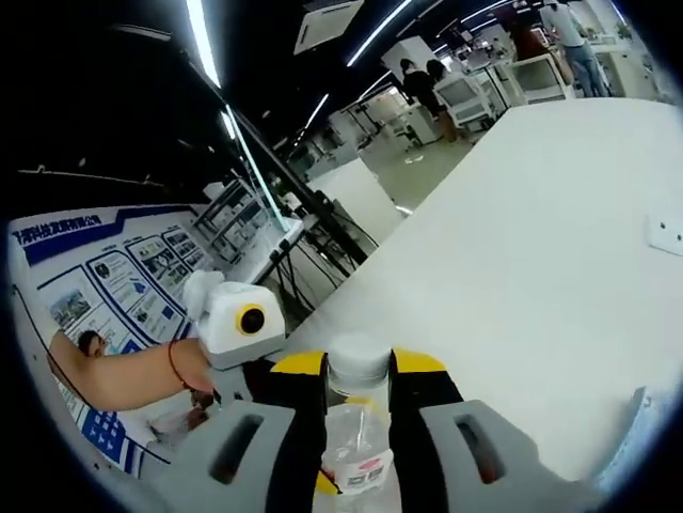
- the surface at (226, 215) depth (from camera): 14.1 feet
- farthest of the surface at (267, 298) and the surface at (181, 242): the surface at (181, 242)
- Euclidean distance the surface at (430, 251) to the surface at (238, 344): 1.0 feet
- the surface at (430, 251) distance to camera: 1.1 feet
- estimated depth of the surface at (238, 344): 0.5 feet
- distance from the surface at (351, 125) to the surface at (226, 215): 11.5 feet
